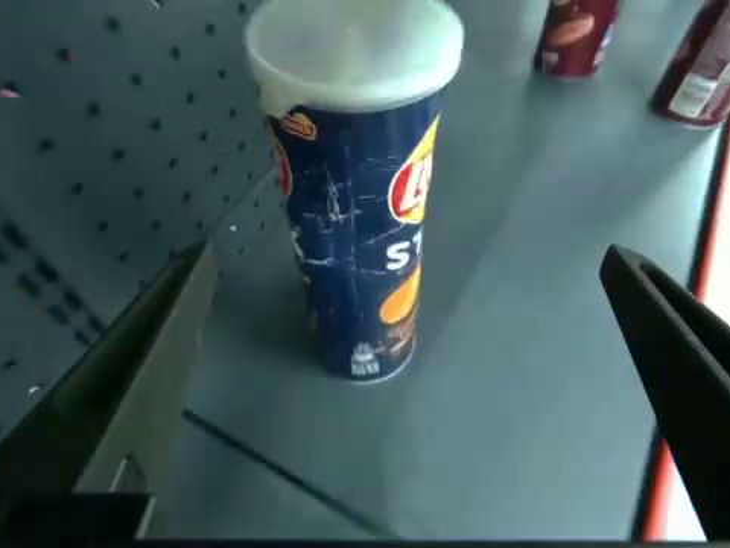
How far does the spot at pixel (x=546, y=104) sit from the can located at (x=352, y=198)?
38.1 centimetres
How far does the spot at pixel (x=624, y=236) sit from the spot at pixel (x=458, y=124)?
18.4 centimetres
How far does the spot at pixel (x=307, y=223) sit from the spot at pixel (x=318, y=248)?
1.5 centimetres
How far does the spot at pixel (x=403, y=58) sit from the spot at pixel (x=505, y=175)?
28.9 centimetres
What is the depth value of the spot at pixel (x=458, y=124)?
47.6 centimetres
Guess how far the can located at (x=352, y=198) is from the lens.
18.8 centimetres
